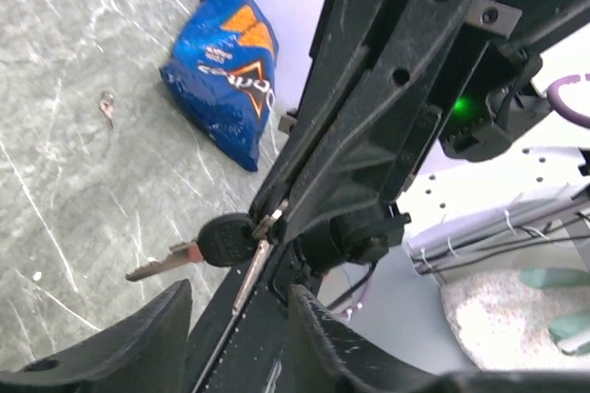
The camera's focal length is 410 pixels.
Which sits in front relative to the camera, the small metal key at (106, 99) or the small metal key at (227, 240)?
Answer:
The small metal key at (227, 240)
